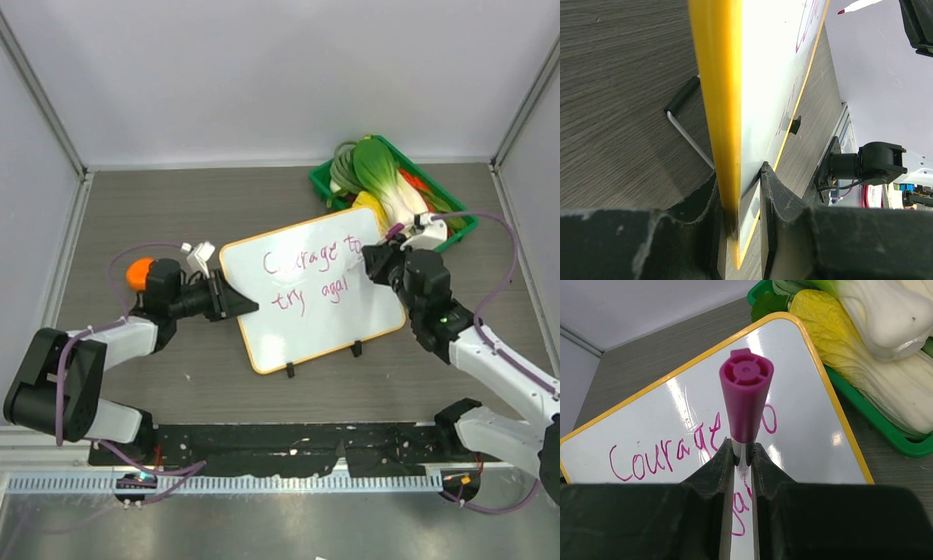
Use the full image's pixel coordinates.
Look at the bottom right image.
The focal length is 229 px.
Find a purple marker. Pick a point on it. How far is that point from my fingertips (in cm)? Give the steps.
Where the fingertips would meet: at (743, 447), depth ≈ 14.9 cm
Purple marker: at (745, 397), depth ≈ 6.2 cm
Forward = object depth − fingertip depth = 6.2 − 14.9 = -8.7 cm
Right of the fingertips ≈ 0.2 cm
Down from the fingertips ≈ -2.4 cm
Total distance = √(forward² + right² + down²) = √((-8.7)² + 0.2² + (-2.4)²) = 9.0 cm
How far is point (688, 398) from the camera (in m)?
0.230
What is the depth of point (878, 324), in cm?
18.7
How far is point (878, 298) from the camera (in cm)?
19.3
